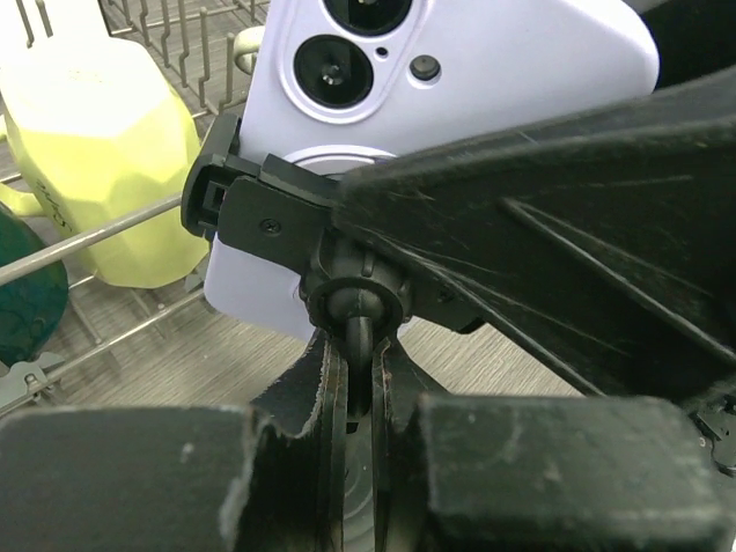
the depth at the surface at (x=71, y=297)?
27.9 centimetres
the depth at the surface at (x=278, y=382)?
9.3 centimetres
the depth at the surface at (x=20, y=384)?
18.4 centimetres
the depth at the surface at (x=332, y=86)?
9.7 centimetres
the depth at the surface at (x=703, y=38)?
10.0 centimetres
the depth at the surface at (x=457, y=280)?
9.6 centimetres
